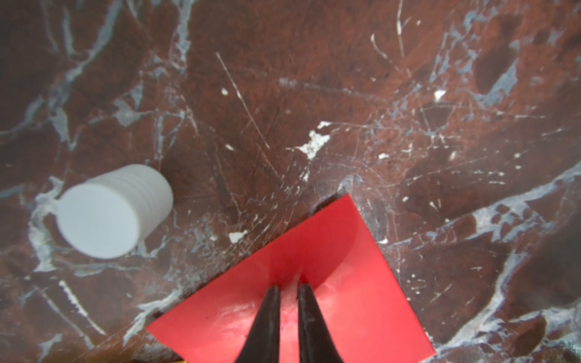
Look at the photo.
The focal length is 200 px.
The estimated depth of pixel (139, 188) from the camera is 6.7 centimetres.
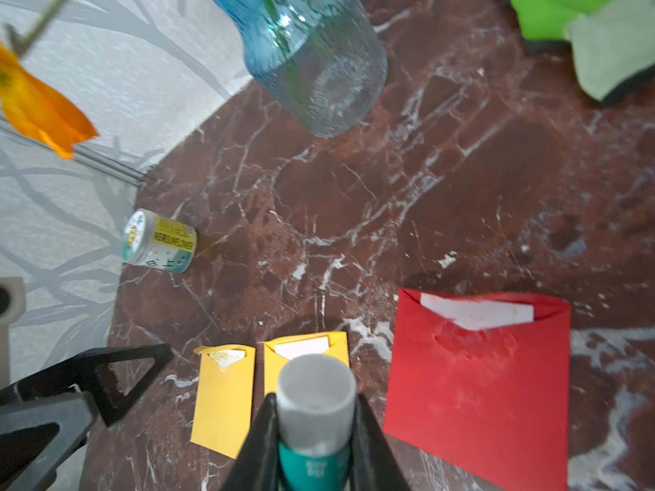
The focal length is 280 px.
The estimated depth of pixel (36, 166) from the camera is 59.3 centimetres.
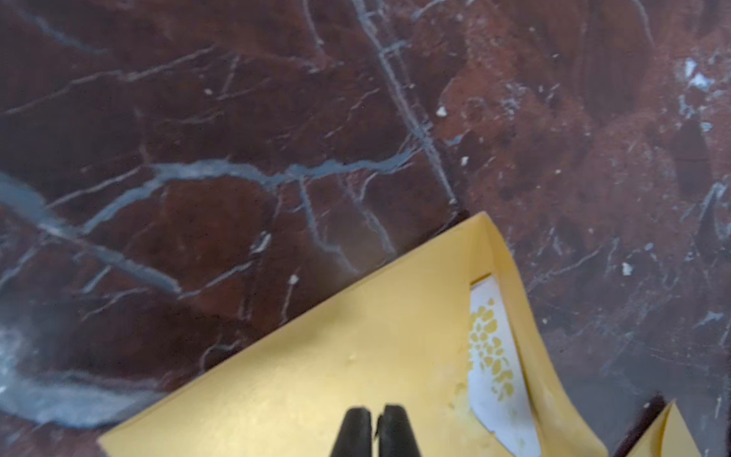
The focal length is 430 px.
The estimated depth of the yellow envelope at (294, 443) from the camera is 12.4 centimetres.
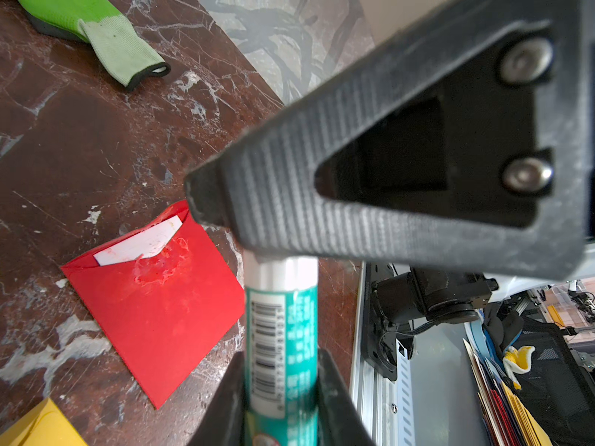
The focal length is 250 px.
The estimated depth of the glue stick at (282, 348) from the camera is 6.3 centimetres.
